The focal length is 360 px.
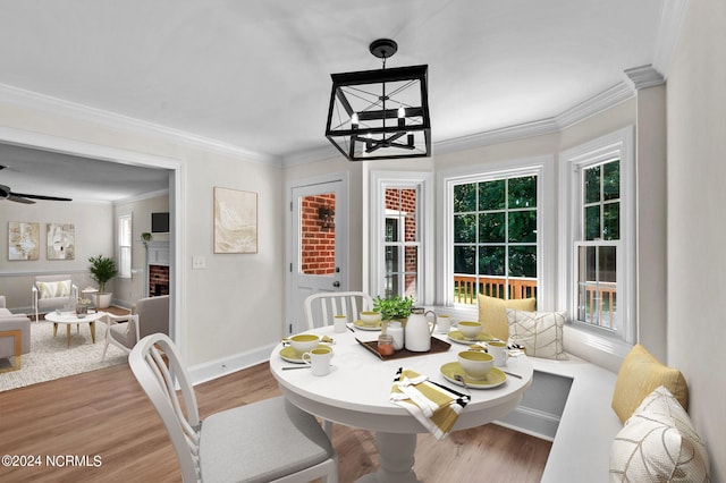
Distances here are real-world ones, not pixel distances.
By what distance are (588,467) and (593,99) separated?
2.38m

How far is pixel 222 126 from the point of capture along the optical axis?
3199mm

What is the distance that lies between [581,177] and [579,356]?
4.67 ft

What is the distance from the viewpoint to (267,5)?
5.20 ft

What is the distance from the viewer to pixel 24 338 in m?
4.08

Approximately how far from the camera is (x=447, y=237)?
366 centimetres

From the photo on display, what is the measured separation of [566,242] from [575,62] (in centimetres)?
140

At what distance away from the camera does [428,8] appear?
160 centimetres

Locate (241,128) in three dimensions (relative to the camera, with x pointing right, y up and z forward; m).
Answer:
(-1.11, 1.03, 3.26)

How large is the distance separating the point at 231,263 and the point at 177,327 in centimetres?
81

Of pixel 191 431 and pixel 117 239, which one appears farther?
pixel 117 239

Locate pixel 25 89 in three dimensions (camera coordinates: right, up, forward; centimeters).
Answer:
(-227, 103, 240)

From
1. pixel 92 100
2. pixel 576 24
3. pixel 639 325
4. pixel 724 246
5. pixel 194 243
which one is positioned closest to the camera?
pixel 724 246

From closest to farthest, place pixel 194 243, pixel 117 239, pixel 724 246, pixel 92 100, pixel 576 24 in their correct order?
pixel 724 246, pixel 576 24, pixel 92 100, pixel 194 243, pixel 117 239

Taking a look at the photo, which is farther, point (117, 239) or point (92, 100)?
point (117, 239)

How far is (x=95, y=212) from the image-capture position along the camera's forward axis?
7.98 meters

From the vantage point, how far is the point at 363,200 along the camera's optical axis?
11.8 feet

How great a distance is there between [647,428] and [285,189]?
3895 millimetres

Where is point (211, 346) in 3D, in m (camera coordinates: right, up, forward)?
(-1.54, -1.07, 3.63)

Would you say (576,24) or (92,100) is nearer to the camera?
(576,24)

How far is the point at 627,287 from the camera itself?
239cm

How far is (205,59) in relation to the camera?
2.06 meters

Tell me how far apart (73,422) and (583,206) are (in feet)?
14.2
